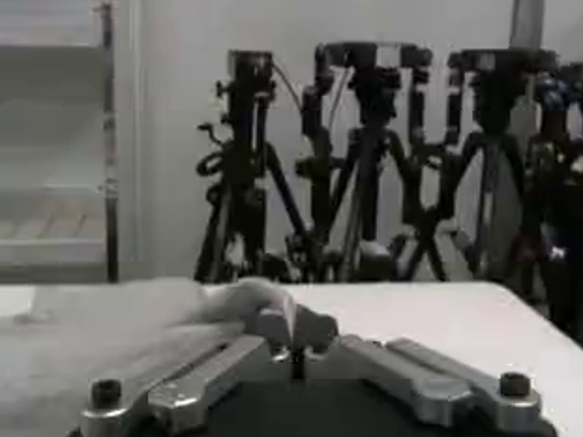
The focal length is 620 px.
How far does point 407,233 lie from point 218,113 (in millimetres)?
583

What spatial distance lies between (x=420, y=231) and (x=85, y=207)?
724mm

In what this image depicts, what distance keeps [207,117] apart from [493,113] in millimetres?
716

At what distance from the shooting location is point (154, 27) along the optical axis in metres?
1.520

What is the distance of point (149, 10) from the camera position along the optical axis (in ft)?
4.959

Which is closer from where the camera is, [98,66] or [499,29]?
[98,66]

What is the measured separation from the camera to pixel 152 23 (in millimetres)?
1518

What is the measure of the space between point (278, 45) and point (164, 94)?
0.327m

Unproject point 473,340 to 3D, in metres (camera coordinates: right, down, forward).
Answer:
(0.172, 0.115, 0.598)

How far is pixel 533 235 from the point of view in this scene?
1.299m

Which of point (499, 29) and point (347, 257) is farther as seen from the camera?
point (499, 29)

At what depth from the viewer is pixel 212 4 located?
155.7cm

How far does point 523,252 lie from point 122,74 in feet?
3.176

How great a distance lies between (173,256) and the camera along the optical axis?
1.642 m

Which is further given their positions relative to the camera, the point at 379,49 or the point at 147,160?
the point at 147,160

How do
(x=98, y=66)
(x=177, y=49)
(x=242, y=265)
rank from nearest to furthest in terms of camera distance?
1. (x=242, y=265)
2. (x=98, y=66)
3. (x=177, y=49)

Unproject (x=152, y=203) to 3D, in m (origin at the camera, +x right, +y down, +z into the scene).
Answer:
(-0.360, -0.040, 1.599)

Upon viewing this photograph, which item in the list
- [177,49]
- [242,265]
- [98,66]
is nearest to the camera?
[242,265]

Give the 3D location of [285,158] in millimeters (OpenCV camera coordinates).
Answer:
(-17, -162, 1667)

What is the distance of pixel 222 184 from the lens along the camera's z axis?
119.7cm

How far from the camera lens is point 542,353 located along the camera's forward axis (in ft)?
1.893

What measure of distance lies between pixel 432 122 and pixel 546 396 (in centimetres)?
117.8

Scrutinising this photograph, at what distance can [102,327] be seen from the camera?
56.6 cm
